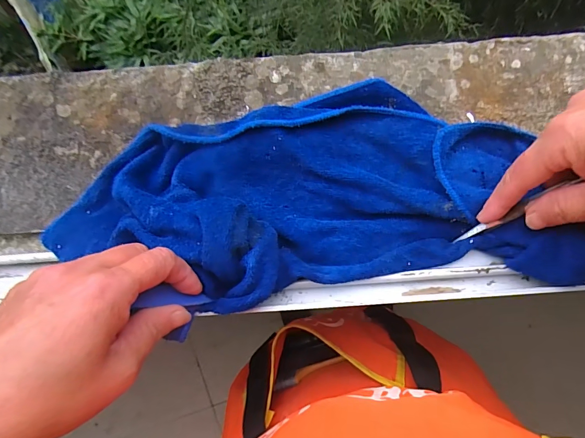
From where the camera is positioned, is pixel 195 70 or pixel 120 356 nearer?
pixel 120 356

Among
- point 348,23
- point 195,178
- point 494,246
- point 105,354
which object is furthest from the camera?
point 348,23

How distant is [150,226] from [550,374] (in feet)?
4.915

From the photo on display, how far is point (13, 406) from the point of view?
0.164 m

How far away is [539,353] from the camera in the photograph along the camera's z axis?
1252mm

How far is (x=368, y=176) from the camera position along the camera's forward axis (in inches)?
10.54

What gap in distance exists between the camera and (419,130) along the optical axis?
0.876ft

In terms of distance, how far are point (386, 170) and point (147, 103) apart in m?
0.194

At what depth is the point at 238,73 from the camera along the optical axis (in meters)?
0.295

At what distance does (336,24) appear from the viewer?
2332mm

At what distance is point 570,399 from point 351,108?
148.1 centimetres

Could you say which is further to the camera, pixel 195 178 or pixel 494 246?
pixel 195 178

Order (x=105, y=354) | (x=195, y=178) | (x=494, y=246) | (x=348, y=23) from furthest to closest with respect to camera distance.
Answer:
1. (x=348, y=23)
2. (x=195, y=178)
3. (x=494, y=246)
4. (x=105, y=354)

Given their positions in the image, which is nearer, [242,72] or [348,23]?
[242,72]

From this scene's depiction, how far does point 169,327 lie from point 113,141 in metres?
0.159

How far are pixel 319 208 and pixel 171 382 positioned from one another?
1134mm

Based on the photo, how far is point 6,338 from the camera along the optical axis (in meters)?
0.174

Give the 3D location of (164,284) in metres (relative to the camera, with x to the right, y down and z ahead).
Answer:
(-0.077, 0.040, 0.233)

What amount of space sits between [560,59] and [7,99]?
1.423ft

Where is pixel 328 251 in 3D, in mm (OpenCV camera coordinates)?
(27, 23, 271)

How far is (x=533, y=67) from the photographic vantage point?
0.274 meters

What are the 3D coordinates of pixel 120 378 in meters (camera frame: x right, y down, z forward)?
(-0.083, 0.078, 0.189)

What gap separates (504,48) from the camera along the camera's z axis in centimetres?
27.8
